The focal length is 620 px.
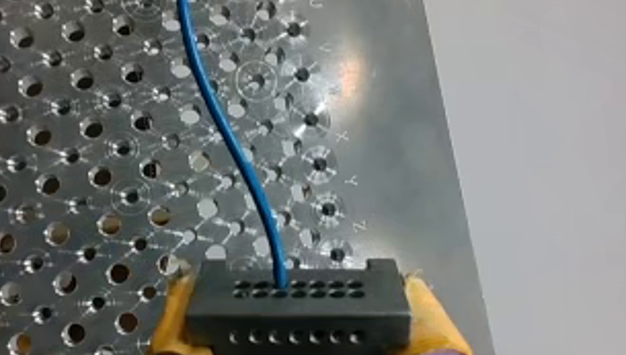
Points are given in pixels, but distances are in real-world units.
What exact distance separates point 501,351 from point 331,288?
201 mm

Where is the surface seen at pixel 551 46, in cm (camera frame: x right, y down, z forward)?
(11.5, -6.3, 30.9)

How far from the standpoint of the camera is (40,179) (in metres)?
0.24

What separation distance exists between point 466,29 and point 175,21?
13.4 centimetres

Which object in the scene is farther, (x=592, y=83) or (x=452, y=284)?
(x=592, y=83)

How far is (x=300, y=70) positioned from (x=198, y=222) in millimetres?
80

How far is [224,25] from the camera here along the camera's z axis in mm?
267

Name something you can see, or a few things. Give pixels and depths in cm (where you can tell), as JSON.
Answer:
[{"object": "blue cable", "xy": [224, 126]}, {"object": "black connector", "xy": [298, 310], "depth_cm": 10.7}]

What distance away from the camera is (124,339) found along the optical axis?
9.45 inches

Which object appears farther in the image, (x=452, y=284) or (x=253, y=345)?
(x=452, y=284)

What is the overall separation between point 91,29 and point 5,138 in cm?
5.6

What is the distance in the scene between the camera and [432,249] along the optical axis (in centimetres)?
27.4

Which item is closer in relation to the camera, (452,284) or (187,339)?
(187,339)

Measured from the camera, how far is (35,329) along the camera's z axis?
0.767 feet

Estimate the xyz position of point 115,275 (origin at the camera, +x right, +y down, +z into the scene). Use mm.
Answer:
(-79, 40, 244)

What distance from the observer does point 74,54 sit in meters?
0.25

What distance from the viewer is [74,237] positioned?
0.24 meters

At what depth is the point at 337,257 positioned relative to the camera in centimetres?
26.4
